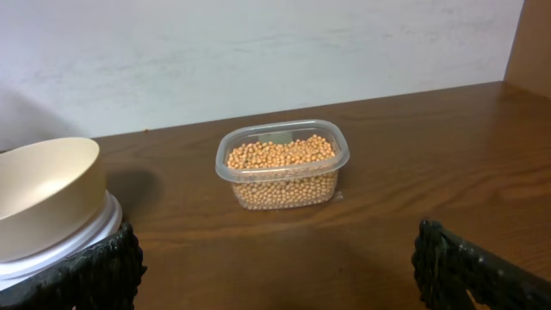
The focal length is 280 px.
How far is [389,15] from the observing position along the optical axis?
0.530 metres

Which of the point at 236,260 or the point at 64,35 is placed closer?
the point at 236,260

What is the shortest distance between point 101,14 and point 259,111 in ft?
1.109

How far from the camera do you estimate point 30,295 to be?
0.195 feet

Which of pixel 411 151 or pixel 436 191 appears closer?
pixel 436 191

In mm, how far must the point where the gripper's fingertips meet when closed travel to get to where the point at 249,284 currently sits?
199

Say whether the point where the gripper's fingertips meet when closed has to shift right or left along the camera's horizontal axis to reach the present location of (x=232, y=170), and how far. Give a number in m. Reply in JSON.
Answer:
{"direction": "left", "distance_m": 0.046}

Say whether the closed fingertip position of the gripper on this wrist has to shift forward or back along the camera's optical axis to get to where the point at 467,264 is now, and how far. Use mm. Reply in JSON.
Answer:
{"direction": "back", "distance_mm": 23}

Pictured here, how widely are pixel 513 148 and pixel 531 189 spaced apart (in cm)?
9.6

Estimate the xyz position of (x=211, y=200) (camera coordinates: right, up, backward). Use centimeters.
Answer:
(-8.5, -6.5, -39.0)

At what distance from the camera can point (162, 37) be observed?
20.34 inches

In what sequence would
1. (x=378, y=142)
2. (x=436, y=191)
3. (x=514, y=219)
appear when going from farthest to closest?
(x=378, y=142)
(x=436, y=191)
(x=514, y=219)

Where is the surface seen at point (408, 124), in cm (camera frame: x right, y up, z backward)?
(24.3, 5.2, -49.9)

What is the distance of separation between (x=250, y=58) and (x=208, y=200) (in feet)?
0.988

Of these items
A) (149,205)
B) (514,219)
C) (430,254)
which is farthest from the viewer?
(149,205)

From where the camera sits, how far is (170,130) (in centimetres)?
61.3

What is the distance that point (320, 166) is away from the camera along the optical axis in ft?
1.002

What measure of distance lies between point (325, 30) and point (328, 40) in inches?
0.76

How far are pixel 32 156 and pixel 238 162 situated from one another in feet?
0.883

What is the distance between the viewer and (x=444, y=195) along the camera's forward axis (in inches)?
13.18

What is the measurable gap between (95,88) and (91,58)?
5.8 centimetres

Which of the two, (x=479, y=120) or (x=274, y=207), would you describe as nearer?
(x=274, y=207)

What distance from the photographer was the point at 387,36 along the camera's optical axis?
1.802ft

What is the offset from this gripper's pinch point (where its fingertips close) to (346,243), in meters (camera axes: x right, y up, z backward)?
(0.078, -0.060, -0.201)

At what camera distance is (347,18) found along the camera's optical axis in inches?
20.73

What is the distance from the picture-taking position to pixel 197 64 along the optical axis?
547 mm

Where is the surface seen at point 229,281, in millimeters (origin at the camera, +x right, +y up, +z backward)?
(-43, -127, -276)
